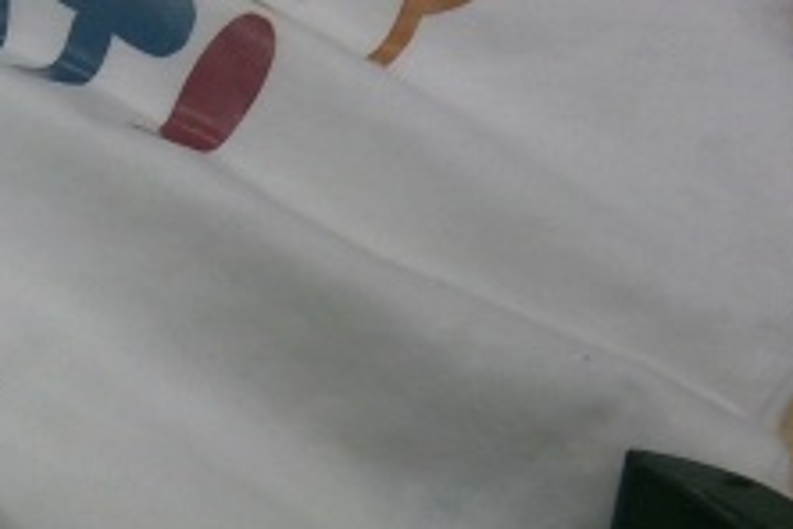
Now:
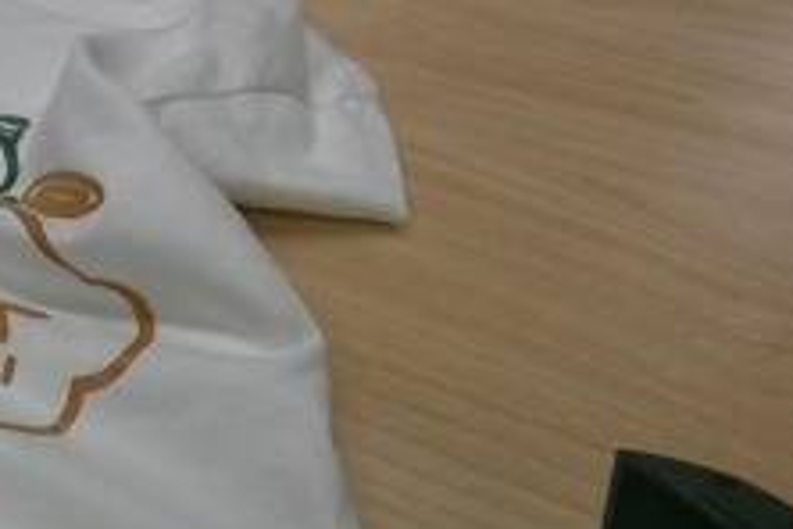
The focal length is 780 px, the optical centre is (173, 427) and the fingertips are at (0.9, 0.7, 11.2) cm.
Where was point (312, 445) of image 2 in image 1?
[777, 112]
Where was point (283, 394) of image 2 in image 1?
[735, 38]
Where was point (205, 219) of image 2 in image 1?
out of view
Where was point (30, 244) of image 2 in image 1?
out of view
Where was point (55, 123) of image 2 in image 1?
out of view
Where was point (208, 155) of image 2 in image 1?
out of view
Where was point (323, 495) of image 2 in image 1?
[788, 181]
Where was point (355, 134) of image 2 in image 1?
out of view
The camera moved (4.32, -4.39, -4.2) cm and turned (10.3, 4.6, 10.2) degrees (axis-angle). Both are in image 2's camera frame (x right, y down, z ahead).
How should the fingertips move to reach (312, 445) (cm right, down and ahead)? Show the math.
In image 1: (777, 112)
Lens distortion: small
Without the rotation = (777, 112) rotated by (-10.3, -4.6, -10.2) degrees = (605, 193)
Shift in x = 605 - 312 = 293 px
Pixels from centre = 605 - 173 = 432 px
Depth = (focal length · move right - pixels from centre · move ahead) / shift = (780 · 4.32 - 432 · (-4.2)) / 293 = (3369.6 - (-1814.4)) / 293 = 5184 / 293 = 17.7 cm
Right of the camera = (x - centre x) · depth / focal length = (312 - 173) · 17.7 / 780 = 3.2 cm
Down from the camera = (y - centre y) · depth / focal length = (445 - 427) · 17.7 / 780 = 0.4 cm
Offset = (right, down, depth) - fingertips = (3.2, 0.4, 17.7) - (0.9, 0.7, 11.2) = (2.3, -0.3, 6.5) cm
Between the fingers? no
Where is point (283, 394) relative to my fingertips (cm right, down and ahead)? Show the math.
In image 1: (735, 38)
Lens distortion: small
Without the rotation = (735, 38) rotated by (-10.3, -4.6, -10.2) degrees = (553, 138)
Shift in x = 553 - 283 = 270 px
Pixels from centre = 553 - 173 = 380 px
Depth = (focal length · move right - pixels from centre · move ahead) / shift = (780 · 4.32 - 380 · (-4.2)) / 270 = (3369.6 - (-1596)) / 270 = 4965.6 / 270 = 18.4 cm
Right of the camera = (x - centre x) · depth / focal length = (283 - 173) · 18.4 / 780 = 2.6 cm
Down from the camera = (y - centre y) · depth / focal length = (394 - 427) · 18.4 / 780 = -0.8 cm
Offset = (right, down, depth) - fingertips = (2.6, -0.8, 18.4) - (0.9, 0.7, 11.2) = (1.7, -1.5, 7.2) cm
Between the fingers? no
